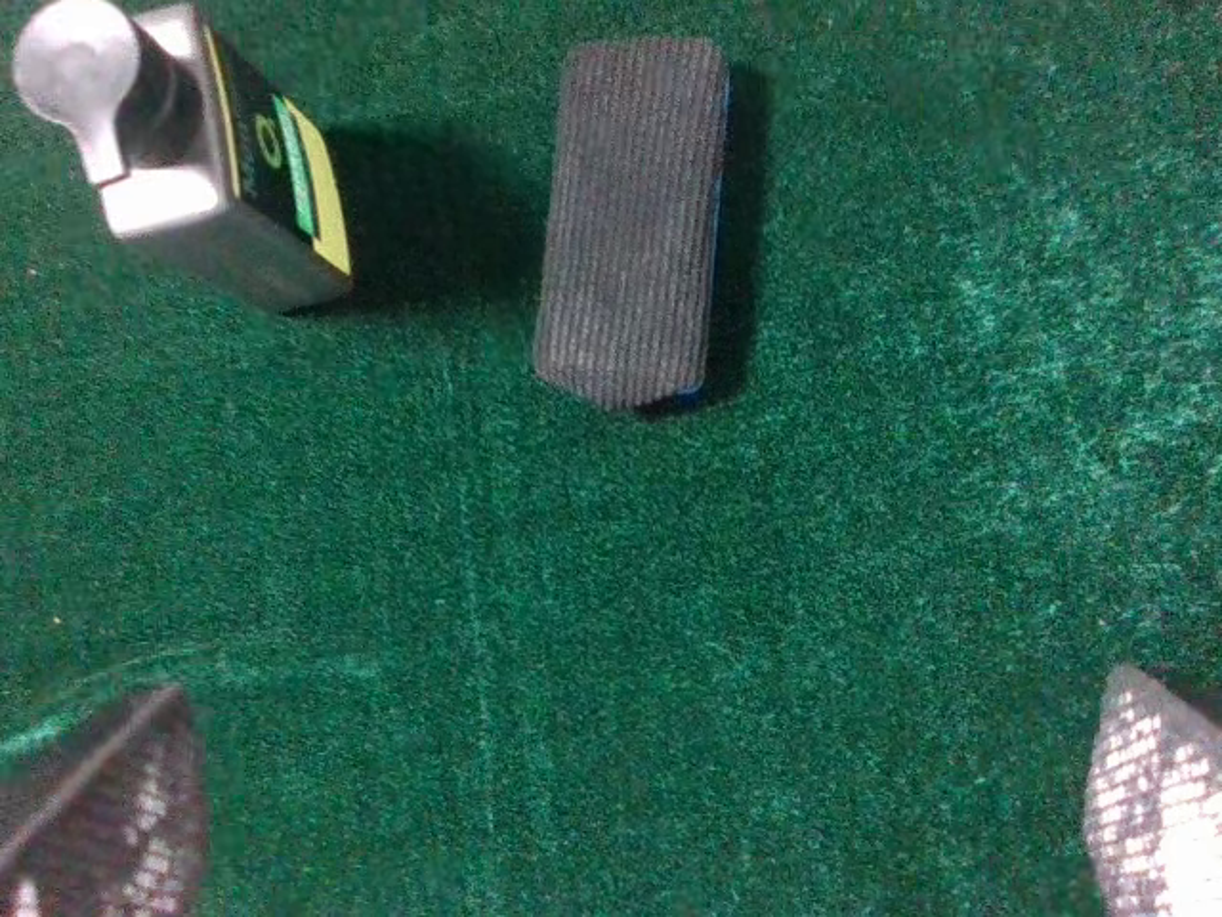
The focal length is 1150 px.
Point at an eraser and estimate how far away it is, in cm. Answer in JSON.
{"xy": [631, 224], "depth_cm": 36.6}
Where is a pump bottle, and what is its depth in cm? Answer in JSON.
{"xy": [193, 155], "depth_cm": 30.7}
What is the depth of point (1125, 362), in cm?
37.1
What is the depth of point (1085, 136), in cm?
37.8
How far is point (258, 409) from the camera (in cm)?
40.8
